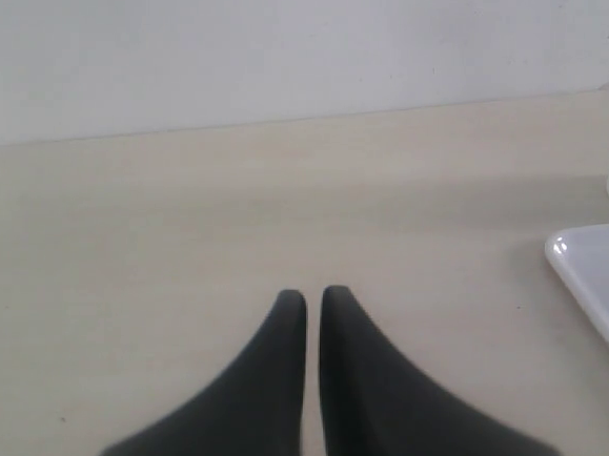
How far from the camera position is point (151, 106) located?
66.9cm

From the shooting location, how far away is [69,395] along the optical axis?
1.128ft

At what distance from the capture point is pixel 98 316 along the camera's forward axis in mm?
403

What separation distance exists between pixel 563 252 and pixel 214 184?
34.4cm

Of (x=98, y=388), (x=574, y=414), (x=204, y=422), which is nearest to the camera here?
(x=204, y=422)

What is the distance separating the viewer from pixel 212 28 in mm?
611

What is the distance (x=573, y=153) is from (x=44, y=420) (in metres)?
0.52

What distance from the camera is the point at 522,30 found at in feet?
2.02

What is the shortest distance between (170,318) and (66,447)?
10.7 cm

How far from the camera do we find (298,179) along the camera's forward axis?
1.795ft

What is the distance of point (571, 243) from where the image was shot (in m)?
0.40

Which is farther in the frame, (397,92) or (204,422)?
(397,92)

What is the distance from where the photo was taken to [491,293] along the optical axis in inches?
14.76

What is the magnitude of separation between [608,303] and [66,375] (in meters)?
0.37

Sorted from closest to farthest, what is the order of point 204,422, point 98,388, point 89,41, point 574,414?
point 204,422, point 574,414, point 98,388, point 89,41

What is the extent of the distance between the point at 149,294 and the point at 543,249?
1.029 ft

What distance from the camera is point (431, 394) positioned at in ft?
0.24

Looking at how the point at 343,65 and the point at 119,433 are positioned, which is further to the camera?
the point at 343,65

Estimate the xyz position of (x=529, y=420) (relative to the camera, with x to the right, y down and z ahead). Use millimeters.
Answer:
(124, 106, 290)

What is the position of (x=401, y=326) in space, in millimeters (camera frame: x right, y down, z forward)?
(67, 68, 358)

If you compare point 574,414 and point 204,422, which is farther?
point 574,414

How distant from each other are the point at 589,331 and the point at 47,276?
0.42m

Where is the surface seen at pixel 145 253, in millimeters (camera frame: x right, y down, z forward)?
(-141, 23, 466)
